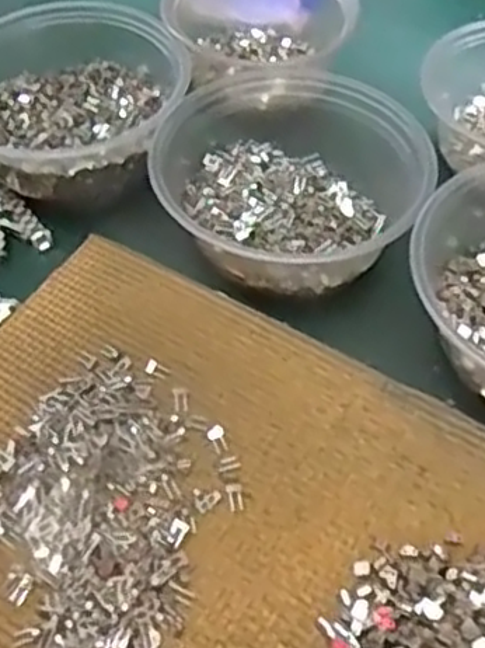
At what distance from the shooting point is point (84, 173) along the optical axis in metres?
0.45

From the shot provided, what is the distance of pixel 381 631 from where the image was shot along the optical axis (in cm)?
33.3

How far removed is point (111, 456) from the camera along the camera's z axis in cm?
37.5

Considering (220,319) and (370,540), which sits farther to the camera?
(220,319)

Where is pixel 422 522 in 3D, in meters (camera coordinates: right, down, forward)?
(0.071, 0.077, 0.369)

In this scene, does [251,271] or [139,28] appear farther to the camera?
[139,28]

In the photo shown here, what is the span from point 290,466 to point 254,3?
33.2cm

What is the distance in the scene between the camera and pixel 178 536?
36.1 cm

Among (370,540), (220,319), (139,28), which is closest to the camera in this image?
(370,540)

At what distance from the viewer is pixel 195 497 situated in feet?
1.22

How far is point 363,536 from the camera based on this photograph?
0.36 m

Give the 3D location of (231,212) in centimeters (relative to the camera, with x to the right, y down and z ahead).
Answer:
(-0.5, -5.7, 44.0)

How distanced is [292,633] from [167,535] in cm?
5.9

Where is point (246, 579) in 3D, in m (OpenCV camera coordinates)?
(0.001, 0.096, 0.352)

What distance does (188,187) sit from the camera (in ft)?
1.47

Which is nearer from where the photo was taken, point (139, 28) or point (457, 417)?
point (457, 417)

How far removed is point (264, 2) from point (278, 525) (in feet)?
1.18

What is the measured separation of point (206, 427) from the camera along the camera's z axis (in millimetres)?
389

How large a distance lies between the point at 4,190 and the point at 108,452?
0.618ft

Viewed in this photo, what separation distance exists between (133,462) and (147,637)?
6.8cm

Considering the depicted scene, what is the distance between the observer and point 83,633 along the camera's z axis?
336 mm

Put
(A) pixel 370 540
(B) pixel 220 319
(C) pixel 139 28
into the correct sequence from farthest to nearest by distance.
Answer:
1. (C) pixel 139 28
2. (B) pixel 220 319
3. (A) pixel 370 540
